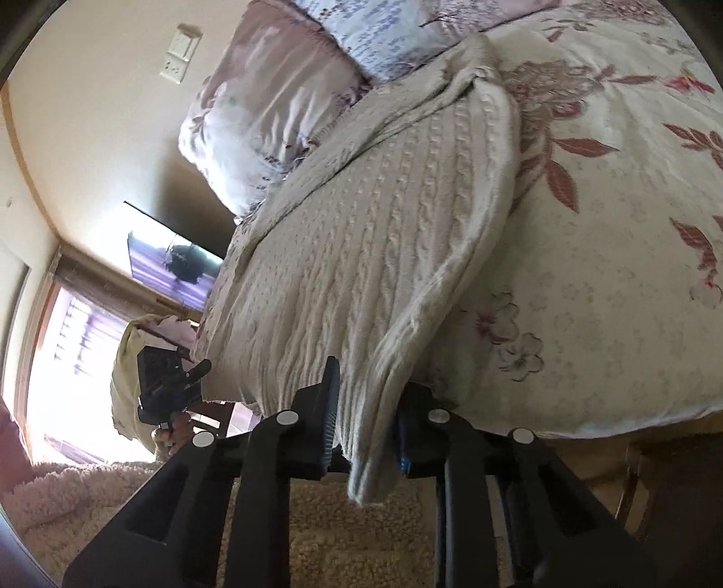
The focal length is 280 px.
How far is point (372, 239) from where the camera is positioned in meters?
0.186

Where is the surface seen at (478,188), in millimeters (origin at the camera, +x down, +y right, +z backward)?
(-56, 62, -131)

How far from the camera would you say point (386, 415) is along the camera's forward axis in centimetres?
8.8

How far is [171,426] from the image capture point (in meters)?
0.307

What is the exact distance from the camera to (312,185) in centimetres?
36.6

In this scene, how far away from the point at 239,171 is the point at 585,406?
68.0 cm

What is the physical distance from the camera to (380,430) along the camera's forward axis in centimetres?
8.7

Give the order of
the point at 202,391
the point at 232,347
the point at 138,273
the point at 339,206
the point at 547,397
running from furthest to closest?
the point at 138,273
the point at 202,391
the point at 232,347
the point at 339,206
the point at 547,397

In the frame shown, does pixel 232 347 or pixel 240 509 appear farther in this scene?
pixel 232 347

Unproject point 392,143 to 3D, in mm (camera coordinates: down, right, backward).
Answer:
(-145, 30, -239)

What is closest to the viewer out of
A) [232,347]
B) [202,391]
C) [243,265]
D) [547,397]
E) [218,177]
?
[547,397]

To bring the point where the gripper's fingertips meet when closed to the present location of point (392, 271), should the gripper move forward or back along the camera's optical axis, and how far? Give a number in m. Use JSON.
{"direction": "forward", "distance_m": 0.027}

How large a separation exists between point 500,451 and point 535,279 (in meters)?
0.068

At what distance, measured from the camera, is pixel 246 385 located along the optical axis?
254mm

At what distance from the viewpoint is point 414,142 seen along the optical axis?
20.8 centimetres

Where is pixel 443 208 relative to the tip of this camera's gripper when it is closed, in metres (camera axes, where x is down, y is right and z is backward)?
(-0.084, 0.045, -0.016)

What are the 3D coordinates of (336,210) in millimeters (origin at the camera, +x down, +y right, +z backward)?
(-80, -23, -255)

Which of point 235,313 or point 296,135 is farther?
point 296,135

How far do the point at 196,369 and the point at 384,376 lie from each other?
0.325 m

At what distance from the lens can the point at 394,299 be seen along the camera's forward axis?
14.8 centimetres

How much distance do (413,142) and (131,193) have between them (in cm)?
123.3

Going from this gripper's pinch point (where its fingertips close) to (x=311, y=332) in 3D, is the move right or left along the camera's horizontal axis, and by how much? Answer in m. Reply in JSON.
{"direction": "left", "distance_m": 0.037}

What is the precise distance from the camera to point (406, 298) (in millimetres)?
140

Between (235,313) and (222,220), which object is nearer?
(235,313)

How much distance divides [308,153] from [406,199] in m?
0.395

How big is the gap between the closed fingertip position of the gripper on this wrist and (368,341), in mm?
22

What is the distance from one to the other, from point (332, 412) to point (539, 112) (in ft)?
0.672
